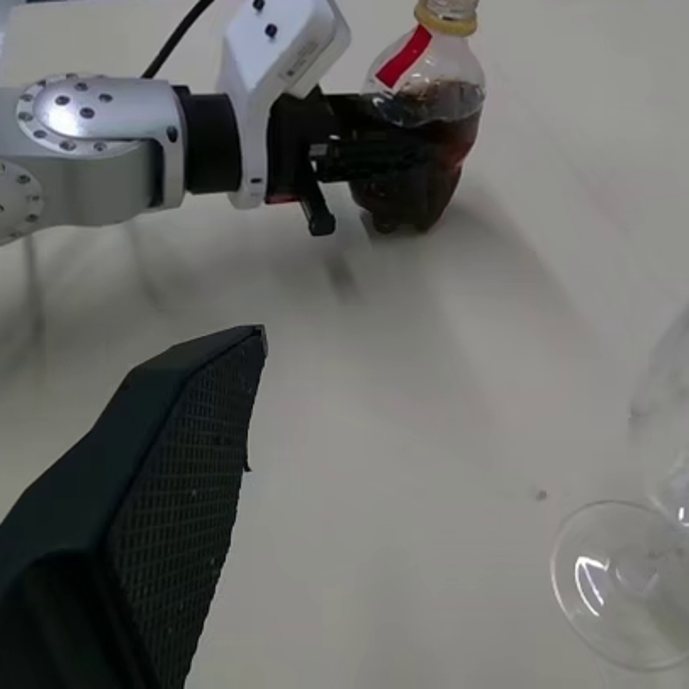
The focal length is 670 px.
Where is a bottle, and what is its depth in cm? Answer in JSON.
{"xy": [425, 85], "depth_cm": 34.1}
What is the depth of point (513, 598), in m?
0.267
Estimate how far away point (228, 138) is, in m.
0.306
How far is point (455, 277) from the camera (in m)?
0.384
